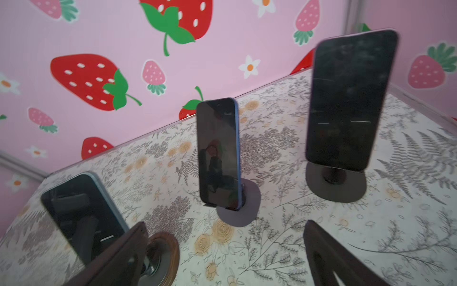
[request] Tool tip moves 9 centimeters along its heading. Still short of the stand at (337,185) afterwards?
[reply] Yes.
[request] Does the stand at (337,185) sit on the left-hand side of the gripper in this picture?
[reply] No.
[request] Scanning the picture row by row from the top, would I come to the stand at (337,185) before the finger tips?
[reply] Yes.
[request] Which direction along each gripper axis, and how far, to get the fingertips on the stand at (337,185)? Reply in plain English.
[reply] The gripper should go 17.7 centimeters right, 8.6 centimeters down and 13.0 centimeters forward.
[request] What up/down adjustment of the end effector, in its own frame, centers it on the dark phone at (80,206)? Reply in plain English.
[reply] It's 7.1 centimeters down in the gripper's frame.
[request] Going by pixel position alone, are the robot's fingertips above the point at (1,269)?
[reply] Yes.
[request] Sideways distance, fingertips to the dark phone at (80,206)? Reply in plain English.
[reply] Maybe 17.8 centimeters left.
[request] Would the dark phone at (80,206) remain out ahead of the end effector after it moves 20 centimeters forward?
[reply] No.
